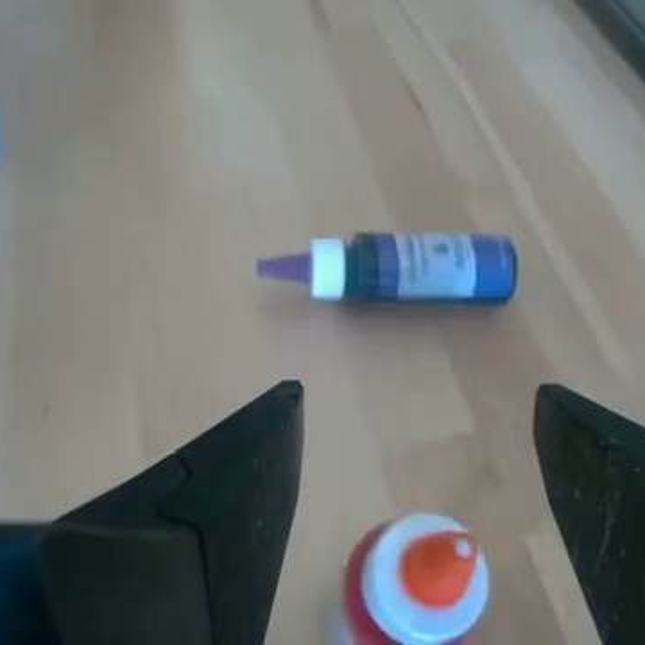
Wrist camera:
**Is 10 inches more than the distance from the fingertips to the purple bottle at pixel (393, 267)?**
Yes

